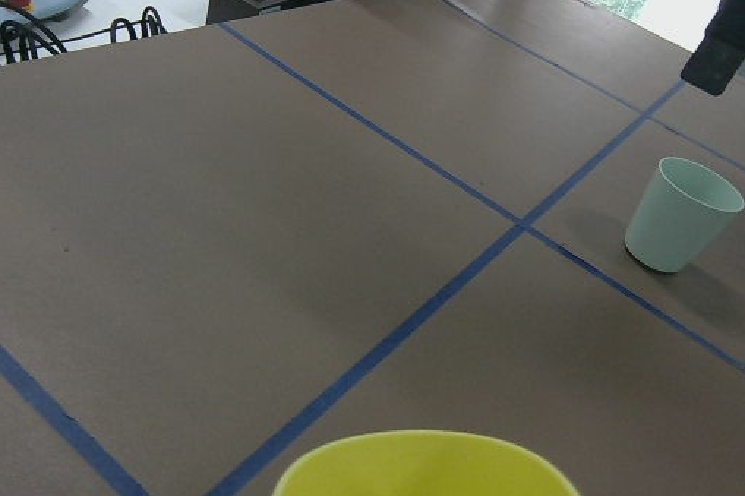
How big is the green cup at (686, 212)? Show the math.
Physical size ≈ 10.3 cm
Endpoints: (657, 269), (709, 170)
Apparent size = √((709 - 657)² + (269 - 170)²) = 112 px
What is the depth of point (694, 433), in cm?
46.9
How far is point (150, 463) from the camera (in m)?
0.34
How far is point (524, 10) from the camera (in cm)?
110.0
